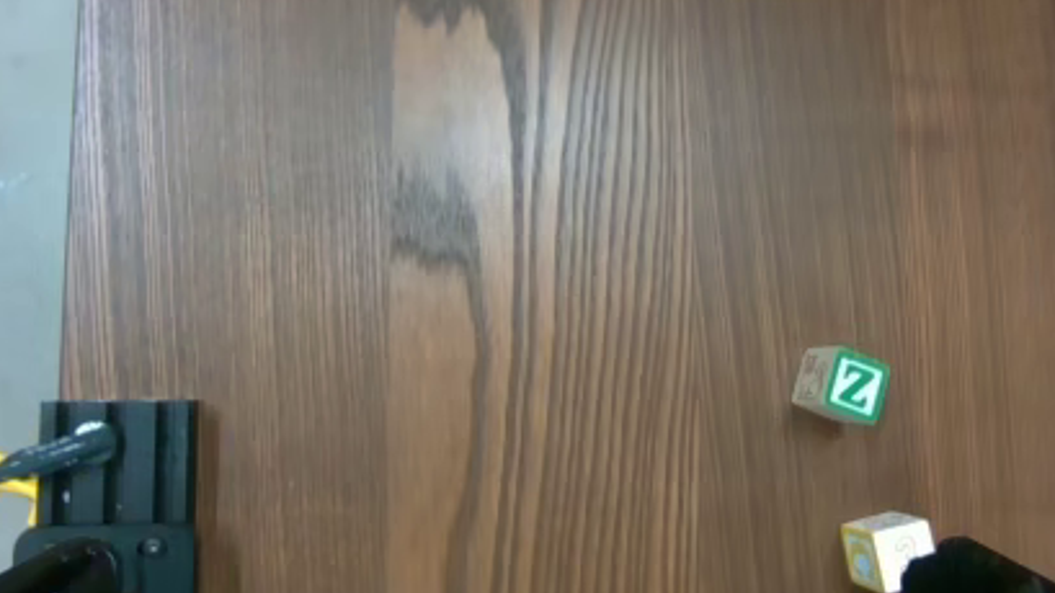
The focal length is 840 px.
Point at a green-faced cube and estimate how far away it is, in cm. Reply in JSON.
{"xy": [842, 380], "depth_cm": 39.8}
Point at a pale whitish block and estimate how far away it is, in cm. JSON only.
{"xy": [888, 540], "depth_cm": 39.8}
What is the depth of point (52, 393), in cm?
36.6
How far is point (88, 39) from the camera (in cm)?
38.6
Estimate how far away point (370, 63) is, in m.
0.408
